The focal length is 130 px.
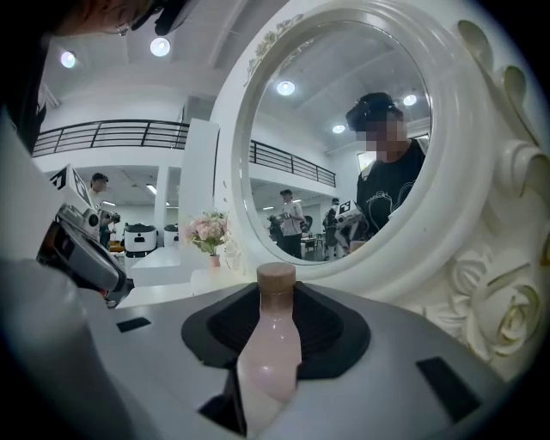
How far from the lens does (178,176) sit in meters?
2.457

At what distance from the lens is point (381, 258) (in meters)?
0.079

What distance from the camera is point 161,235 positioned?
1.978 meters

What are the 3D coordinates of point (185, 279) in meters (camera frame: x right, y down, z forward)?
(-0.633, 0.420, 0.764)

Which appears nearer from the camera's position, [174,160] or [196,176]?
[196,176]

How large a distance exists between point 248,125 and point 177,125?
12.341ft

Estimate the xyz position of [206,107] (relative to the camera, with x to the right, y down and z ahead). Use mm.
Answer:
(-2101, -3445, 2982)

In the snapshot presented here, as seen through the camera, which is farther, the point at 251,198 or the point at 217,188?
the point at 217,188

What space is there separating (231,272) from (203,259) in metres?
0.578

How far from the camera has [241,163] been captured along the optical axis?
1.311 feet

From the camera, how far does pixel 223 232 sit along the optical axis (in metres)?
0.466

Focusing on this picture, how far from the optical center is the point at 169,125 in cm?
229.6

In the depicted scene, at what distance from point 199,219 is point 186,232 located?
70 mm

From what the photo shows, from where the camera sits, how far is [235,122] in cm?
37.5

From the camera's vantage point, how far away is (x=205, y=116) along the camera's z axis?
118.97 inches

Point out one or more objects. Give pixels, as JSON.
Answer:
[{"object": "hard rose carving", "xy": [506, 314]}]

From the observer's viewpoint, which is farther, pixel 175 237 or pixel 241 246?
pixel 175 237

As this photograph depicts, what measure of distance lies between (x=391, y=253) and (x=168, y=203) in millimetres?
3245
